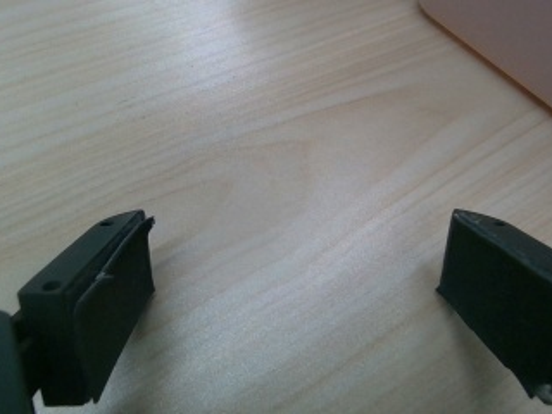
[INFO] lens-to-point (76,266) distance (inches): 2.6
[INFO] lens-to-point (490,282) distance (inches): 3.0
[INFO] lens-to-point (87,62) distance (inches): 5.6
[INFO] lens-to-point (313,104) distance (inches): 5.4
